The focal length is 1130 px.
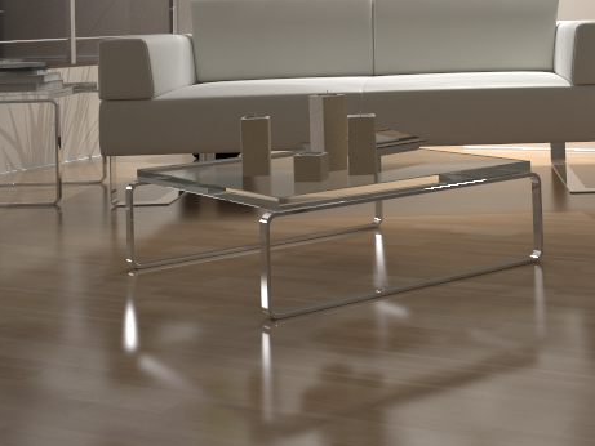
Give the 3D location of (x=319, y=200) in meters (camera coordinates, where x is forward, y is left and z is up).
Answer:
(2.48, -0.05, 0.05)

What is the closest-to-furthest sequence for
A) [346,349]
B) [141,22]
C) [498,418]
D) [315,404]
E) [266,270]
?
[498,418]
[315,404]
[346,349]
[266,270]
[141,22]

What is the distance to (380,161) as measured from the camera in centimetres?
292

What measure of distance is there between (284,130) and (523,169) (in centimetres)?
118

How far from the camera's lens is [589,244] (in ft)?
9.91

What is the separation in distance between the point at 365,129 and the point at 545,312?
602mm

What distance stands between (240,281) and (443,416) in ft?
3.48

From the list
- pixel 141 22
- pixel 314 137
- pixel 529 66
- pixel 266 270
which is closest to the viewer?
pixel 266 270

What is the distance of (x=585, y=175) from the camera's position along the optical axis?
13.8 ft

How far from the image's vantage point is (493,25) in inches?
167

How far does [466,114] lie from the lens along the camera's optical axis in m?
3.70

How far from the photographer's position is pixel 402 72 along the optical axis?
4309 millimetres

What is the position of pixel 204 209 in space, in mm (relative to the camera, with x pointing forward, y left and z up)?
(3900, 307, 50)

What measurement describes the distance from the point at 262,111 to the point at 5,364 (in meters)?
1.69

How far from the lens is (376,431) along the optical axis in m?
1.80

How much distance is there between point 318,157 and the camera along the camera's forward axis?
8.55 ft

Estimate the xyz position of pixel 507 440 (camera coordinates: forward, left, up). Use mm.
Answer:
(1729, -307, -309)

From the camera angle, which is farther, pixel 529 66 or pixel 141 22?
pixel 141 22

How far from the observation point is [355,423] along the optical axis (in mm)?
1840

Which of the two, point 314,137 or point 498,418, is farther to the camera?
point 314,137

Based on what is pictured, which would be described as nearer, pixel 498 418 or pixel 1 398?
pixel 498 418

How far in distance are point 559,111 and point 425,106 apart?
441 millimetres

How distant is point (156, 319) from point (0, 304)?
426 millimetres
